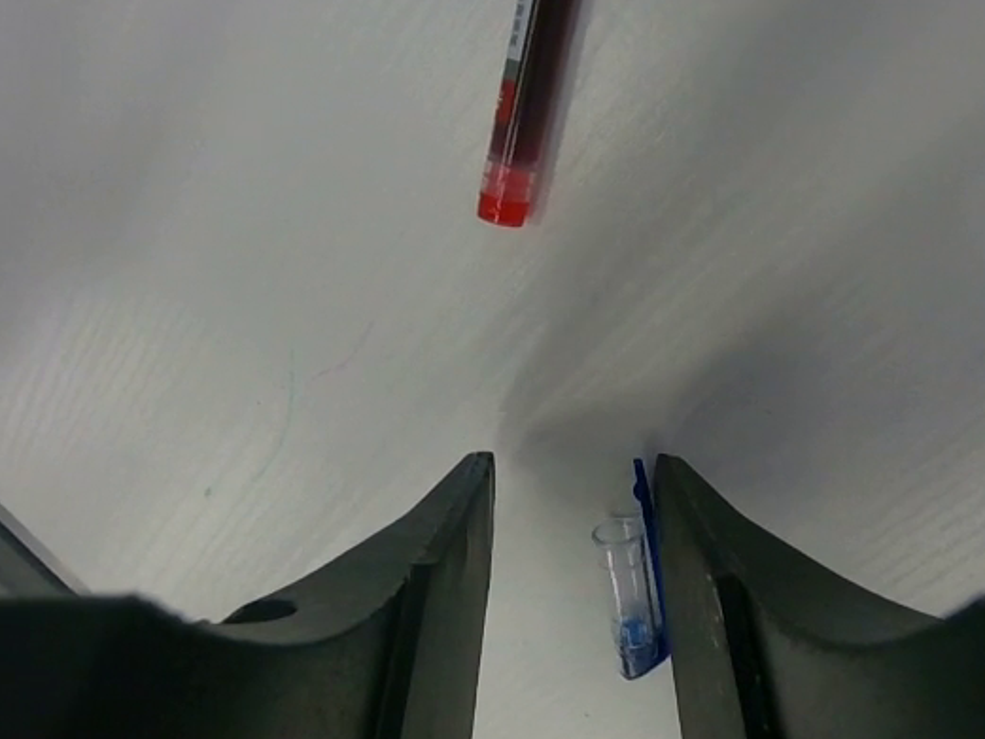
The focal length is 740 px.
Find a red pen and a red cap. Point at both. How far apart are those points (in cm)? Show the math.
Red pen: at (526, 72), depth ≈ 12.6 cm
Red cap: at (505, 201), depth ≈ 13.5 cm
Offset in the image plane ≈ 2.1 cm
Depth offset = 13.5 − 12.6 = 0.9 cm
Distance = √(offset in the image plane² + depth offset²) = √(2.1² + 0.9²) = 2.3 cm
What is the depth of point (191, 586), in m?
0.20
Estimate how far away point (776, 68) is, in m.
0.12
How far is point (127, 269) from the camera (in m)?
0.17
